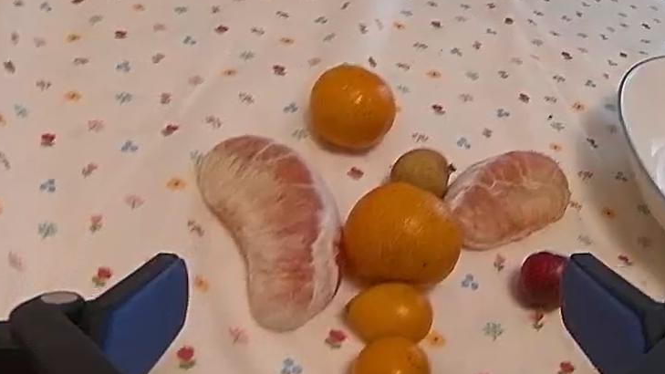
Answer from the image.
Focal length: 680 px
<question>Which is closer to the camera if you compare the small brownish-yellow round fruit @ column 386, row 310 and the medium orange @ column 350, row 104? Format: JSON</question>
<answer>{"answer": "small brownish-yellow round fruit"}</answer>
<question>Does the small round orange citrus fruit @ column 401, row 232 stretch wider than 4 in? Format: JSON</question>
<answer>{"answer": false}</answer>
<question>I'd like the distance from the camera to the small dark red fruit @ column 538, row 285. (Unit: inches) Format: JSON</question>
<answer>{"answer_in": 10}</answer>
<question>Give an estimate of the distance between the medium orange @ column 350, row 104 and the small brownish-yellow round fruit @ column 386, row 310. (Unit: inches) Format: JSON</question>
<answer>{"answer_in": 4}</answer>
